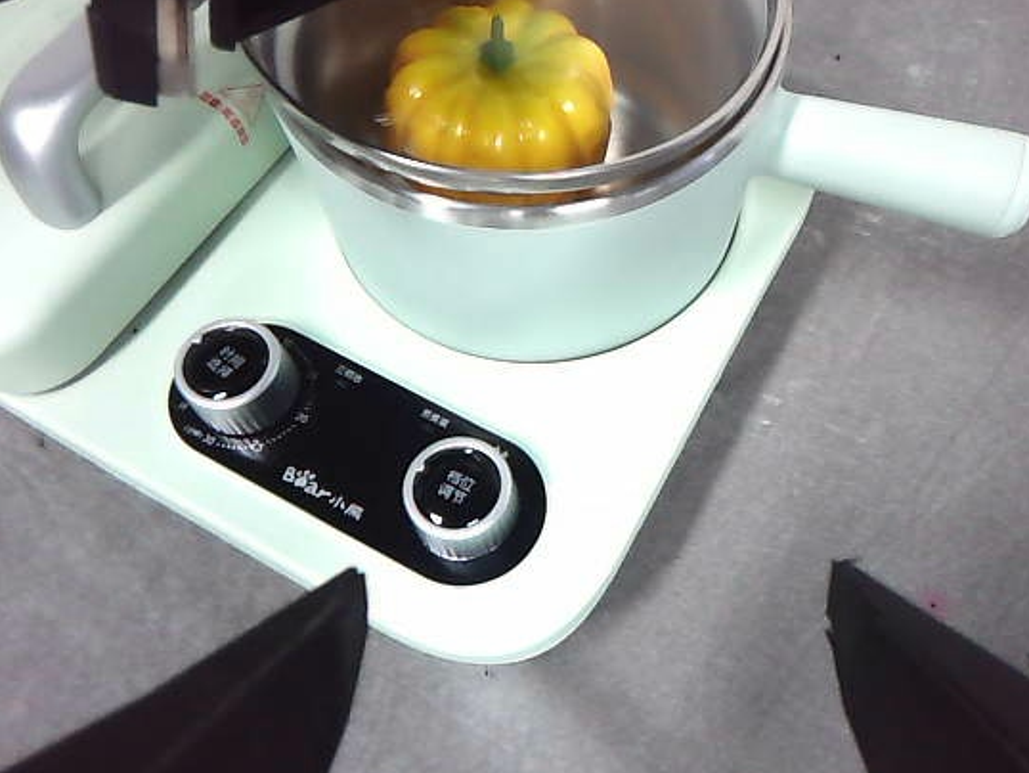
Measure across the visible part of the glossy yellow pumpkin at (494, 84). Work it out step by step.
Real span ≈ 7.3 cm
Edge pixels: (391, 84), (611, 84)
Apparent span = 611 − 391 = 220 px
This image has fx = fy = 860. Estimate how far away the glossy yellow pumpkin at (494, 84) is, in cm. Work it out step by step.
Distance = focal length × real span / apparent span = 860 × 7.3 / 220 = 28.5 cm
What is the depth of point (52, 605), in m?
0.314
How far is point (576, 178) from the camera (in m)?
0.215
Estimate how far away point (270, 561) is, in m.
0.271
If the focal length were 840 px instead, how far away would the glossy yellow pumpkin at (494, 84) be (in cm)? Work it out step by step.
Distance = focal length × real span / apparent span = 840 × 7.3 / 220 = 27.9 cm
